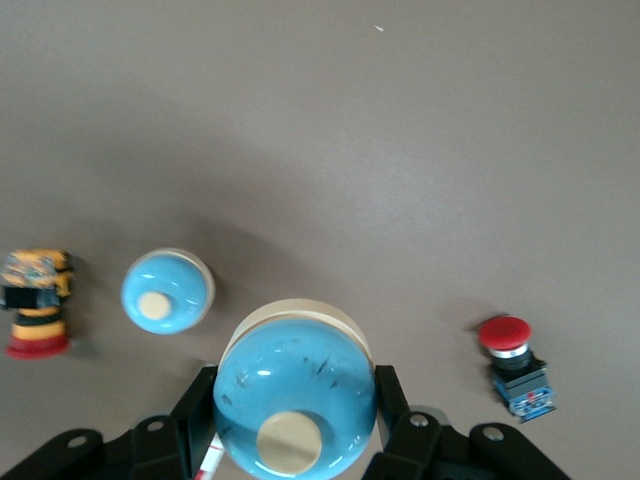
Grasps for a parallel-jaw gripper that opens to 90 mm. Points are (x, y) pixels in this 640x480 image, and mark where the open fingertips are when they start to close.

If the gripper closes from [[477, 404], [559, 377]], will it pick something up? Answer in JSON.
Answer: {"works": true}

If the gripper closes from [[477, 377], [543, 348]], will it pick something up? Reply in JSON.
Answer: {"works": true}

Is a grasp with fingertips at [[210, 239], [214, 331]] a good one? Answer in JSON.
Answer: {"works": false, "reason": "slips"}

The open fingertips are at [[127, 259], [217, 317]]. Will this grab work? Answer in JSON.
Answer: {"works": true}

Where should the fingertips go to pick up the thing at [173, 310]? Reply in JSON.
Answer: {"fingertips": [[134, 246], [210, 329]]}

